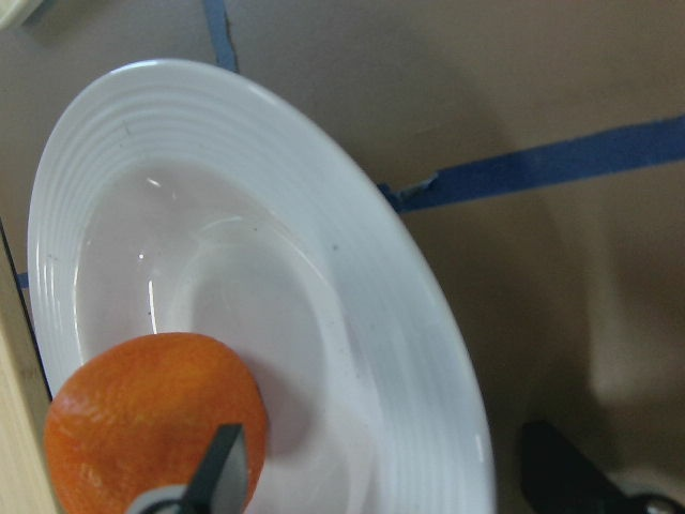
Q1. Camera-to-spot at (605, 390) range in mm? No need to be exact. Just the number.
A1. 127

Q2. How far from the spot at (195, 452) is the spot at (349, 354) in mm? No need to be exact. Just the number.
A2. 56

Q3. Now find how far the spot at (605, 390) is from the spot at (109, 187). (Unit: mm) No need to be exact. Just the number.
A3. 177

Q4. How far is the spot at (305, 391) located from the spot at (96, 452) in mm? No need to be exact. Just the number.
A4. 68

